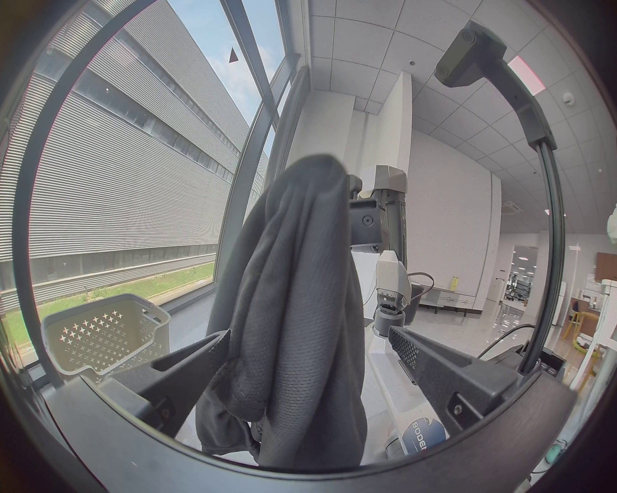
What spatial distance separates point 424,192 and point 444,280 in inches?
60.49

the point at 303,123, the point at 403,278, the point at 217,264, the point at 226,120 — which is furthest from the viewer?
the point at 303,123

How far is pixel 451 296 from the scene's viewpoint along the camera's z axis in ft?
7.438

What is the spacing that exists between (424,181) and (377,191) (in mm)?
2858

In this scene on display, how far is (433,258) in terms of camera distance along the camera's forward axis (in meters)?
2.376

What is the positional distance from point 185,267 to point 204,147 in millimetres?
830

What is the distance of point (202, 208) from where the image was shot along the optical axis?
106.7 cm

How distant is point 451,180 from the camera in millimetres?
2343

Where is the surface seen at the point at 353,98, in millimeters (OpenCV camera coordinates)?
(670, -2226, 1976)

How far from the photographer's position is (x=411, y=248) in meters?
2.393

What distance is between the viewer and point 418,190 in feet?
7.774

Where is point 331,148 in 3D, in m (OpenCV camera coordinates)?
(0.298, -1.272, 1.987)

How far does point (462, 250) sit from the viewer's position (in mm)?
2349

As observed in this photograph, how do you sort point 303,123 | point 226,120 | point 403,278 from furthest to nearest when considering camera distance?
point 303,123, point 226,120, point 403,278

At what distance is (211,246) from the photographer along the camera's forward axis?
1.310 metres

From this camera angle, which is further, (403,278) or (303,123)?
(303,123)

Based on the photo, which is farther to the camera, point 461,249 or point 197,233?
point 461,249

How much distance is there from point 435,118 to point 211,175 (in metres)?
3.352

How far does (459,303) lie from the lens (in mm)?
2281

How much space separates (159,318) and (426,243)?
311.6cm

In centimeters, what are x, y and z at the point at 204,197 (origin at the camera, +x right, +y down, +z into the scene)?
(-73.6, -34.5, 104.7)

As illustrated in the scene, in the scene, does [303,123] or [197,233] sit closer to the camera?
[197,233]

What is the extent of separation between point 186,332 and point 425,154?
3.839 metres
